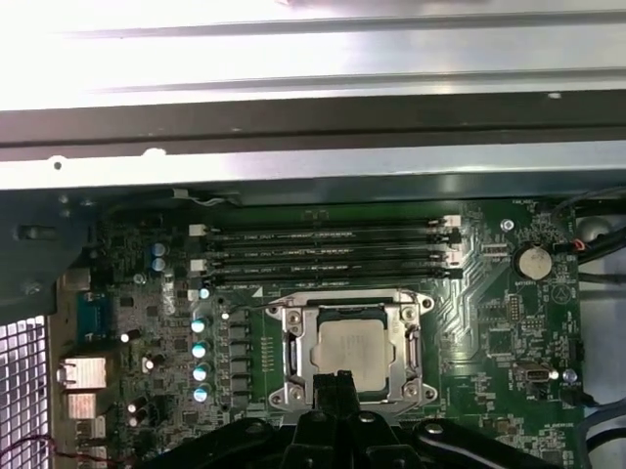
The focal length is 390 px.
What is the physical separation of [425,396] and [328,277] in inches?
3.72

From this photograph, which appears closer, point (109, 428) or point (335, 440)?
point (335, 440)

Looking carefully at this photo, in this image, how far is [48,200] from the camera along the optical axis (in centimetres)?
16.1

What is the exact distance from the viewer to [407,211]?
0.778 feet

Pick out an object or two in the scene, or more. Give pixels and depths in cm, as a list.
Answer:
- cpu cover (292,343): 23.4 cm

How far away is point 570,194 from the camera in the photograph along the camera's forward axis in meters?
0.231

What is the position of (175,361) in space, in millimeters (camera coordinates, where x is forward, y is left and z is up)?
(238, 83, -75)

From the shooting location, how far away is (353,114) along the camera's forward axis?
0.089m

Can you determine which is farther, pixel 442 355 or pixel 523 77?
pixel 523 77

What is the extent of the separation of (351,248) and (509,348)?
0.116m

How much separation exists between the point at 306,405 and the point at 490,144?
0.192m

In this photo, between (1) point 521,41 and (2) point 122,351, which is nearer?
(2) point 122,351

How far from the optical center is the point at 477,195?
0.768 ft

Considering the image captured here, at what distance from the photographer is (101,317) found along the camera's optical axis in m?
0.233

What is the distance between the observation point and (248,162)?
0.090 m

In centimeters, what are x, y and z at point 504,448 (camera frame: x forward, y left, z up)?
(9.7, -4.9, -5.3)

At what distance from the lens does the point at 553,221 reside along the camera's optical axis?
9.40 inches

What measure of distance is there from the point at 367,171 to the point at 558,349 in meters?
0.221
